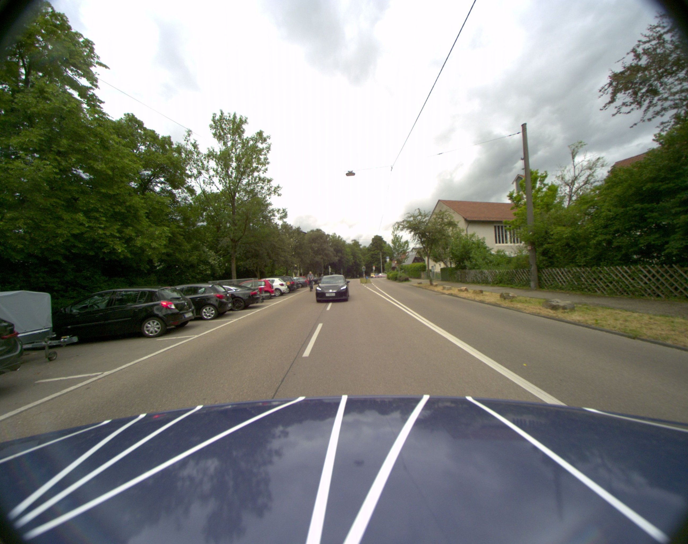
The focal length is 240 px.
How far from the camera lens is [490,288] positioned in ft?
54.2

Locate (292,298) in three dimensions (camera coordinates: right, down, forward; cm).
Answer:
(-388, 177, 1772)

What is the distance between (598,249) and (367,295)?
12.3 metres

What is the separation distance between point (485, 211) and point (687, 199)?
140ft

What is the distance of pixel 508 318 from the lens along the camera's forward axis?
8.12 meters

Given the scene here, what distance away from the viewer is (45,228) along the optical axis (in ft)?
36.6

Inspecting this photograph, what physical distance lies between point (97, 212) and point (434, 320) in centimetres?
1807

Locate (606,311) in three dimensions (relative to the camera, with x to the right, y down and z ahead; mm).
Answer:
(8278, 1152, 7662)

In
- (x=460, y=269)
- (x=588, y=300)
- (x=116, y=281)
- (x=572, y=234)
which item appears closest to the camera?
(x=588, y=300)

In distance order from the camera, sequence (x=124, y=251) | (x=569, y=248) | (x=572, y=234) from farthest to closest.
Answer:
1. (x=124, y=251)
2. (x=569, y=248)
3. (x=572, y=234)

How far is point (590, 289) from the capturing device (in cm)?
1032

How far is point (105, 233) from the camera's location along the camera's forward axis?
13.0 m

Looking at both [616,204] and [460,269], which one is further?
[460,269]

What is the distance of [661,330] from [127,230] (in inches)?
899

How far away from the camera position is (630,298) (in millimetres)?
8869

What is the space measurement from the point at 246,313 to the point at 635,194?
601 inches

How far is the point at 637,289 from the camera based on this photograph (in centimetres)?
860

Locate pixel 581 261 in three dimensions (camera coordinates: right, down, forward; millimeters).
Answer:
(10562, -575, 10827)

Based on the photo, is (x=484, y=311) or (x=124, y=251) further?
(x=124, y=251)

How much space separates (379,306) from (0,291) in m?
17.2

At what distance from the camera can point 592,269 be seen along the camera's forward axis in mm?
10673

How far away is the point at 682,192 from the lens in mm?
7179

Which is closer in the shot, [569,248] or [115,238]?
[569,248]
